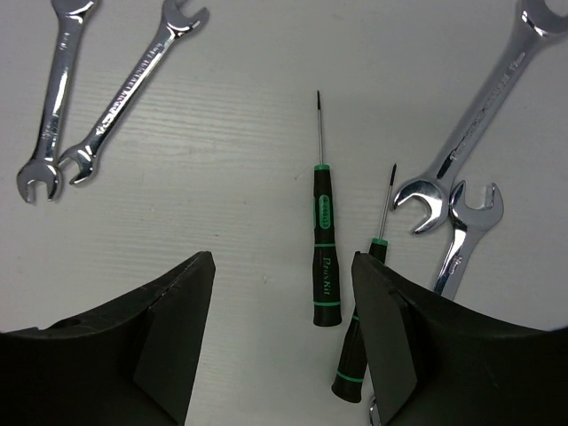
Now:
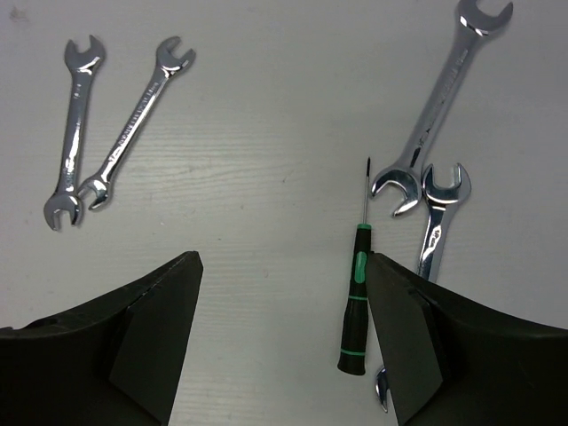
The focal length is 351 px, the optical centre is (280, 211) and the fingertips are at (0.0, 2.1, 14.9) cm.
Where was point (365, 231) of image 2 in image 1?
[380, 247]
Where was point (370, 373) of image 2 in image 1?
[364, 399]
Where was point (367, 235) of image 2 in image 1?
[382, 252]
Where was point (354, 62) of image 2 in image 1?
[390, 48]
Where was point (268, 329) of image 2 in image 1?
[261, 339]
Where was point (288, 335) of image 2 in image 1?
[282, 349]
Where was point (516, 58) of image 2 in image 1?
out of view
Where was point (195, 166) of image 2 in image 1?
[196, 148]
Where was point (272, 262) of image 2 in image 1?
[272, 267]
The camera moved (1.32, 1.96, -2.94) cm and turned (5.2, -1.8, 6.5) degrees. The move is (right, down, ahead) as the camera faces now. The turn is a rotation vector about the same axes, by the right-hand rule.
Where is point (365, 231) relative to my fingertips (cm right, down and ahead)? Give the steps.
In image 1: (380, 247)
Lens distortion: small
Corrected for the turn = (380, 247) rotated by (-5.2, 1.8, -6.5) degrees = (399, 268)
Disparity in y = 268 - 231 = 37 px
Pixels from centre = 268 - 211 = 57 px
Depth = (focal length * move down - pixels from centre * move ahead) / disparity = (351 * 1.96 - 57 * (-2.94)) / 37 = (687.96 - (-167.58)) / 37 = 855.54 / 37 = 23.1 cm
Right of the camera = (x - centre x) * depth / focal length = (365 - 280) * 23.1 / 351 = 5.6 cm
Down from the camera = (y - centre y) * depth / focal length = (231 - 211) * 23.1 / 351 = 1.3 cm
From the fingertips = (right, down, depth) - fingertips = (5.6, 1.3, 23.1) - (0.0, 2.1, 14.9) = (5.6, -0.8, 8.2) cm
Between the fingers? no
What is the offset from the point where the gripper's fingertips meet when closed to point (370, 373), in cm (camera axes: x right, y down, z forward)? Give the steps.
In image 1: (364, 399)
Lens distortion: small
Corrected for the turn = (364, 399) rotated by (-5.2, 1.8, -6.5) degrees = (405, 432)
Disparity in y = 432 - 373 = 59 px
Pixels from centre = 432 - 211 = 221 px
Depth = (focal length * move down - pixels from centre * move ahead) / disparity = (351 * 1.96 - 221 * (-2.94)) / 59 = (687.96 - (-649.74)) / 59 = 1337.7 / 59 = 22.7 cm
Right of the camera = (x - centre x) * depth / focal length = (370 - 280) * 22.7 / 351 = 5.8 cm
Down from the camera = (y - centre y) * depth / focal length = (373 - 211) * 22.7 / 351 = 10.5 cm
From the fingertips = (right, down, depth) - fingertips = (5.8, 10.5, 22.7) - (0.0, 2.1, 14.9) = (5.8, 8.4, 7.8) cm
Between the fingers? no
